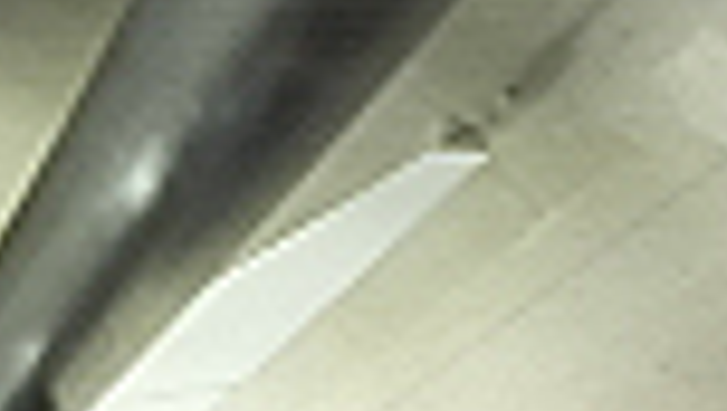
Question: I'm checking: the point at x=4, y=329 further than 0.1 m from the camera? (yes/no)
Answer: Yes

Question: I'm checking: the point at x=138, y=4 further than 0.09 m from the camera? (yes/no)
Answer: Yes

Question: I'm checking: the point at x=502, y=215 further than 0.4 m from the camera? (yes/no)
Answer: Yes

